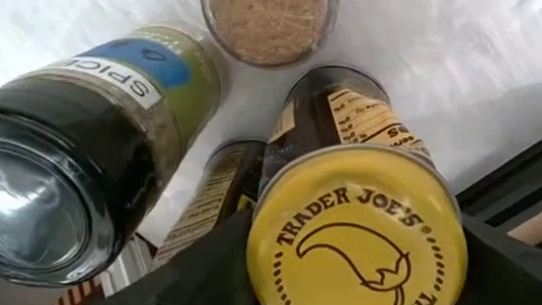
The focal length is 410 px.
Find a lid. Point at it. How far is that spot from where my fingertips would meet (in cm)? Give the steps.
Where the fingertips would meet: at (351, 226), depth ≈ 10.9 cm
Lid: at (359, 255), depth ≈ 8.4 cm
Forward = object depth - fingertip depth = 8.4 - 10.9 = -2.5 cm
Right of the fingertips ≈ -0.1 cm
Down from the fingertips ≈ 0.2 cm
Straight-line distance = √(forward² + right² + down²) = √((-2.5)² + (-0.1)² + 0.2²) = 2.5 cm
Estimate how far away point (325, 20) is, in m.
0.108
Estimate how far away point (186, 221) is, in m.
0.139
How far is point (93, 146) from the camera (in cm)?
8.2
